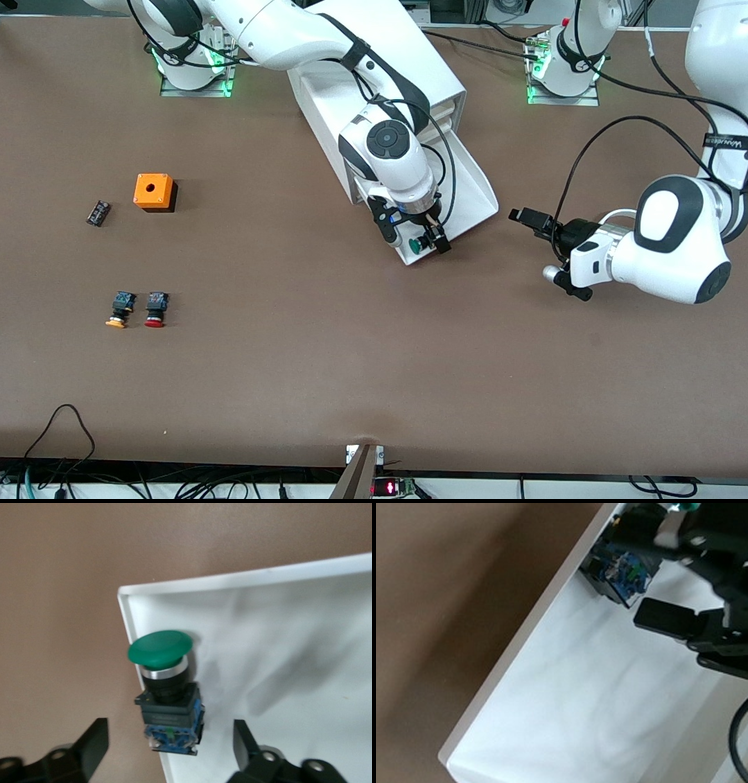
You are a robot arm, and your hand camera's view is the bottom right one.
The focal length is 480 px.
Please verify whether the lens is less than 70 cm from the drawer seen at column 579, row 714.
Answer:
Yes.
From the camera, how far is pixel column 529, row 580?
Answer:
~38.4 cm.
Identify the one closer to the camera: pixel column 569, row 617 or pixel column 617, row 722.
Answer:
Pixel column 569, row 617.
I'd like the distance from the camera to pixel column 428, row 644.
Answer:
~34.4 cm.
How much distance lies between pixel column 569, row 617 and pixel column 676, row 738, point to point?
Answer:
~17.9 cm.
